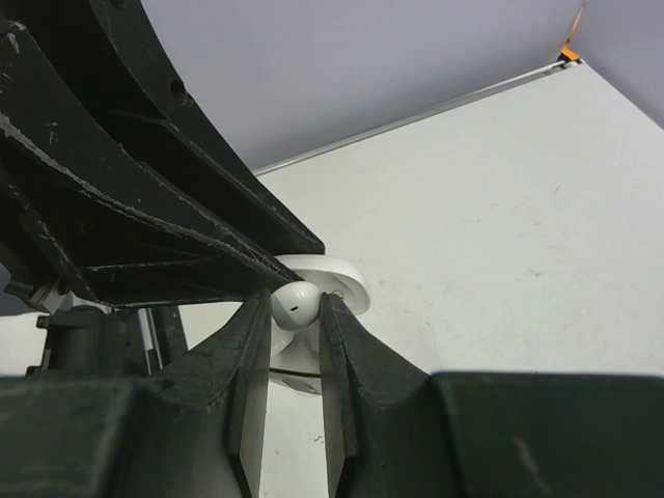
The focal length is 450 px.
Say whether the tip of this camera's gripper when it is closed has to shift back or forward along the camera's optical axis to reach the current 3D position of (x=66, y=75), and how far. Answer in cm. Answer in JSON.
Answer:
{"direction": "back", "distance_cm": 1.9}

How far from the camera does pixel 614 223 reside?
0.576m

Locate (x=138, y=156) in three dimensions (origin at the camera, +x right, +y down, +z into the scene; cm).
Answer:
(-6.5, -3.1, 14.8)

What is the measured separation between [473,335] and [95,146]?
0.469 meters

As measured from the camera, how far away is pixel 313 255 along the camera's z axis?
0.532 feet

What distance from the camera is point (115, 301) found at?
0.161 m

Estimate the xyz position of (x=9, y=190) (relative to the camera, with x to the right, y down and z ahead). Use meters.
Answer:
(-0.088, -0.016, 0.117)

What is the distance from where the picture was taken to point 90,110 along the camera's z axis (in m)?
0.138

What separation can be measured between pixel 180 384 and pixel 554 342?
0.512m

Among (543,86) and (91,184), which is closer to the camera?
(91,184)

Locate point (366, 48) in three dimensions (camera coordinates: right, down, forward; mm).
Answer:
(46, -272, 612)

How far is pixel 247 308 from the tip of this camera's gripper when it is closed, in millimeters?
28

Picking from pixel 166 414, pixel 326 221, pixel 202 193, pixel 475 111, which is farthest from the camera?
pixel 475 111

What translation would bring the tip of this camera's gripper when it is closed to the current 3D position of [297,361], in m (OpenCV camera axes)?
(0.000, 0.022, 0.011)

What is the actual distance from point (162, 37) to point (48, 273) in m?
0.424

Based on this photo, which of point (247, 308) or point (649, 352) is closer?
point (247, 308)

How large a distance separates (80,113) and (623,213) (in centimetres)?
63.7

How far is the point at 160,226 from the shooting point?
0.131 m

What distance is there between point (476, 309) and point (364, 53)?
0.369 m

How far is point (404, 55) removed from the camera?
64.9cm

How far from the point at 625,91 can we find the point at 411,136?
0.329 meters

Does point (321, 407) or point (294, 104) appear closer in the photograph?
point (321, 407)

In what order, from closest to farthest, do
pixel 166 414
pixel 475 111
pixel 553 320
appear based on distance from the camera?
pixel 166 414
pixel 553 320
pixel 475 111

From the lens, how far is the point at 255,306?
0.124 meters

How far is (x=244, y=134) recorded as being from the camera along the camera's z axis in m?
0.642

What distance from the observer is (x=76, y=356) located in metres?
0.373

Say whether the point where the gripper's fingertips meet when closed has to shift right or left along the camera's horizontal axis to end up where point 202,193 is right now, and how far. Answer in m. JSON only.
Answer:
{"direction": "left", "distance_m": 0.033}
